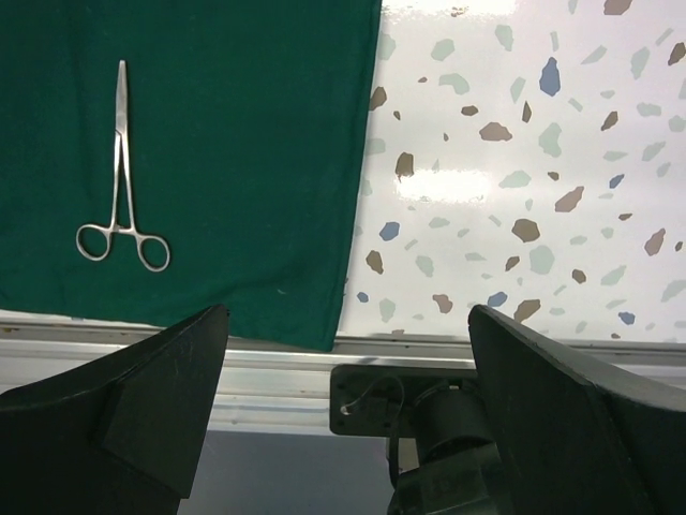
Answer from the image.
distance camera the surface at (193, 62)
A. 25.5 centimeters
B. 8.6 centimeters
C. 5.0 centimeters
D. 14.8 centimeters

A

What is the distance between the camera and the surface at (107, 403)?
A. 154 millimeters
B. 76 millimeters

B

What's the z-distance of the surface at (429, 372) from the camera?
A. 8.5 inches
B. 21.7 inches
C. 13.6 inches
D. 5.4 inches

C

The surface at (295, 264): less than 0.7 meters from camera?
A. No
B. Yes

B

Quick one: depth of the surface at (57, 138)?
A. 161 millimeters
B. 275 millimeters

B

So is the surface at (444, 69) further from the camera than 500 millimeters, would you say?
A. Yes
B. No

B

